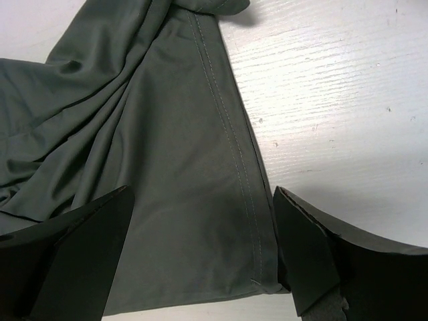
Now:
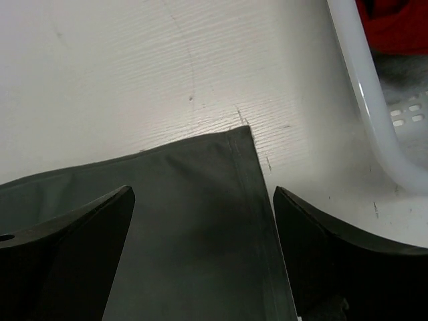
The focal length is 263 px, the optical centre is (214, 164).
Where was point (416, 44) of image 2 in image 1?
out of view
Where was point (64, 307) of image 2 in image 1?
on the gripper
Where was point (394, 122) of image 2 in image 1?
out of view
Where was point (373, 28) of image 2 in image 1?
out of view
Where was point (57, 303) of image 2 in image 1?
on the gripper
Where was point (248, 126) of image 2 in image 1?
out of view
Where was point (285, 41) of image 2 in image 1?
out of view
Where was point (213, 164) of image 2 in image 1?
out of view
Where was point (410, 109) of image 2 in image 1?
out of view
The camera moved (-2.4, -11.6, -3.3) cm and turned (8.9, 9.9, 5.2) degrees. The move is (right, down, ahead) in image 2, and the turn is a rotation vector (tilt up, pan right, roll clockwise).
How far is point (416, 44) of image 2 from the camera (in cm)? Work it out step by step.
Same point in image 1: out of view, so can't triangulate
Depth by eye ≈ 14.9 cm
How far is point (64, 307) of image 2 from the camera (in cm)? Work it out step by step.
Same point in image 1: it moves with the camera, so can't triangulate
Depth by eye ≈ 8.3 cm
